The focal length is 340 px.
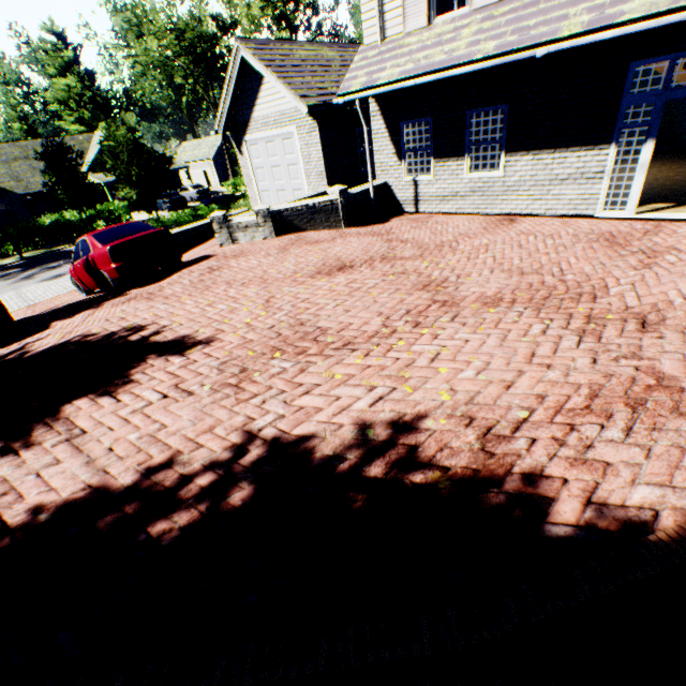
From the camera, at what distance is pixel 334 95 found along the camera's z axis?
12250 millimetres

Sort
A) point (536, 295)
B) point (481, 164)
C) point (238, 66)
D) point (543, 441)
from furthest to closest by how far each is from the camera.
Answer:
point (238, 66) > point (481, 164) > point (536, 295) > point (543, 441)

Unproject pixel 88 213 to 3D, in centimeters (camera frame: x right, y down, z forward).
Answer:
(-2003, -1016, 2698)

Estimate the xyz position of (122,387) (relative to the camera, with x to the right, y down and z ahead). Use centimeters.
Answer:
(-293, 59, 457)

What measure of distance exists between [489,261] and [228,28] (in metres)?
33.8

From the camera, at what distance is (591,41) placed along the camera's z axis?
19.5 feet

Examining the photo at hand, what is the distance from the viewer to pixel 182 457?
334 cm

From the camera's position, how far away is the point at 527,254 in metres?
6.89

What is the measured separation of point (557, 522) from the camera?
2.40 metres

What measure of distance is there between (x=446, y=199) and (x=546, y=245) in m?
4.08

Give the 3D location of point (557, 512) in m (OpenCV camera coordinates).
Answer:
(1.54, 1.22, 2.45)

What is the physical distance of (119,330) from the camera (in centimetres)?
620

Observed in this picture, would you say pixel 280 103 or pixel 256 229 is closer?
pixel 256 229

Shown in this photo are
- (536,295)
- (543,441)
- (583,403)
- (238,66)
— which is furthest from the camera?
(238,66)

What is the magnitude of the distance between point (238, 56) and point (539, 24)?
10068 millimetres

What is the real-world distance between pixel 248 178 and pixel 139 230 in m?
8.27

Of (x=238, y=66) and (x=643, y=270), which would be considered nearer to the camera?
(x=643, y=270)

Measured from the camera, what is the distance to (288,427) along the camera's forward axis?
3.46 m

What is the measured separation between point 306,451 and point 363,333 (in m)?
2.14

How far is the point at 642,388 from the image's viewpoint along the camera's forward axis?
3.39 meters

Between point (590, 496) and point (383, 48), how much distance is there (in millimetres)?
11262

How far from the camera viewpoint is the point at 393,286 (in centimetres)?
617
